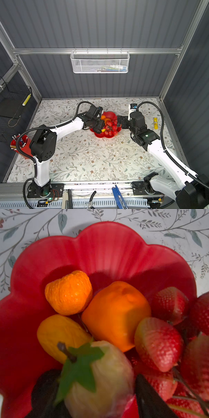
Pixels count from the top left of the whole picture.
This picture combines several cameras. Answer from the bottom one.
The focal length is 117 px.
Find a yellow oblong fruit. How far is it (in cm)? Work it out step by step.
Position in the image: (59, 334)
Endpoints: (43, 349), (77, 323)
Span in pixels = √((77 − 43)² + (349 − 323)²) = 43 px
Physical span ≈ 4.5 cm
Depth = focal length × physical span / span in pixels = 117 × 4.5 / 43 = 12.2 cm
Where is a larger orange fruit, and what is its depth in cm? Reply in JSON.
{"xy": [115, 314], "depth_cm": 10.8}
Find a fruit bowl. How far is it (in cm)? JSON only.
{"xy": [104, 248], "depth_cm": 15.3}
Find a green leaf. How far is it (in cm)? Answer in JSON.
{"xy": [83, 372], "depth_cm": 7.2}
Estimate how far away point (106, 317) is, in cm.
10.9
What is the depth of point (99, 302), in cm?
11.4
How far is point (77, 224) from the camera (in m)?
0.189
